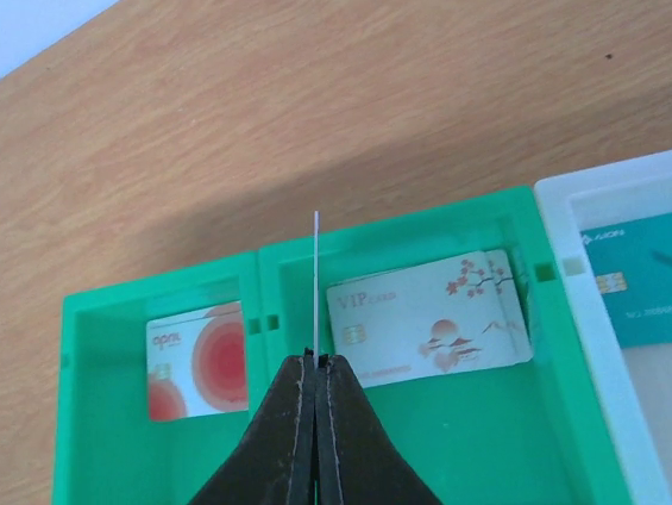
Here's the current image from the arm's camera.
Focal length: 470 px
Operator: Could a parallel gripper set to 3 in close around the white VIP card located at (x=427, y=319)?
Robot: yes
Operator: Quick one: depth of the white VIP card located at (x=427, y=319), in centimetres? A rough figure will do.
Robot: 23 cm
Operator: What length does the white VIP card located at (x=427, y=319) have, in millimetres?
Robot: 85 mm
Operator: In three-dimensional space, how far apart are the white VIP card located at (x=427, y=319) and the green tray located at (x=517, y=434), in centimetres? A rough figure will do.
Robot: 7 cm
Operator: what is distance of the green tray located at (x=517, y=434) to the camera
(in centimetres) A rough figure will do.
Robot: 22 cm
